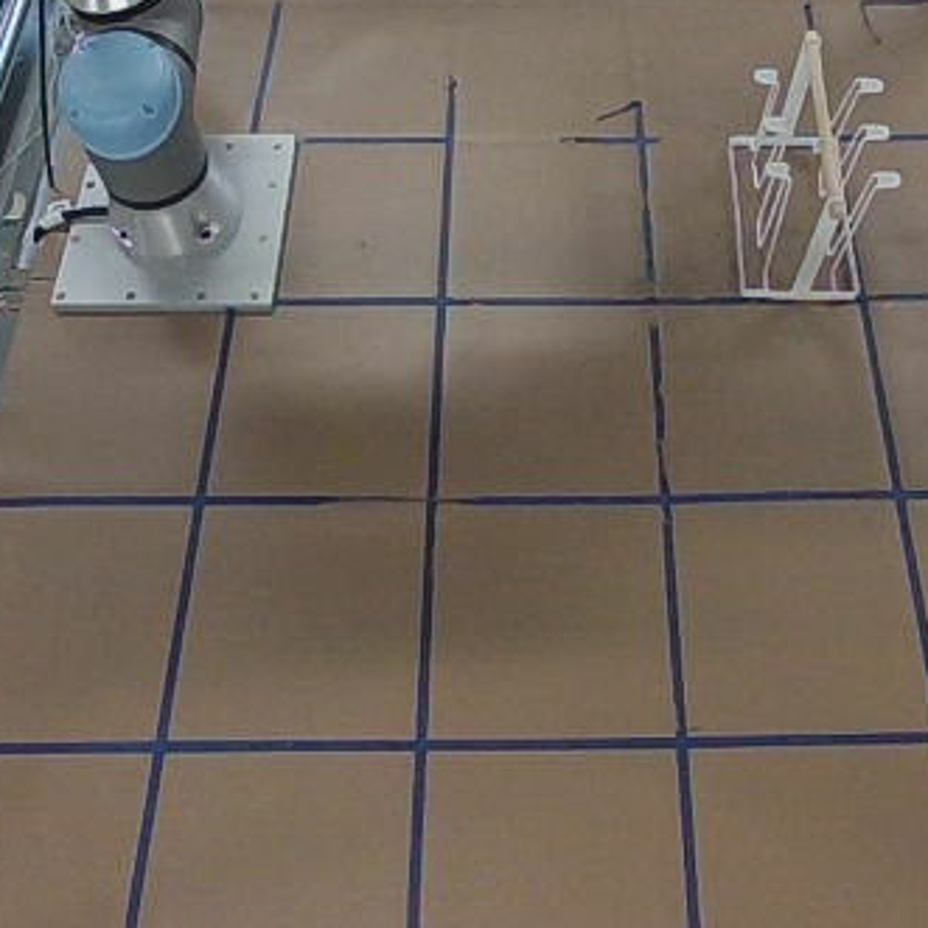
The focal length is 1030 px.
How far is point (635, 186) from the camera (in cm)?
126.0
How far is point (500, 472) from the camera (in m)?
1.082
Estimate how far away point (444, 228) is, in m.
1.232
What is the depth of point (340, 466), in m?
1.083
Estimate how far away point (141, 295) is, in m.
1.178
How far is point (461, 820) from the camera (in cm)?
91.4
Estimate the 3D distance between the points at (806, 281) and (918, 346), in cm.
14.2
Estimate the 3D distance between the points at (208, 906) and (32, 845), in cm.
17.1
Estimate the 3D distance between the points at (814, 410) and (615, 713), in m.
0.387
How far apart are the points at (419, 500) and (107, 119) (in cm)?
49.2
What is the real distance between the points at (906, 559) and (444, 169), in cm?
69.6
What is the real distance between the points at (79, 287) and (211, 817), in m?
0.602
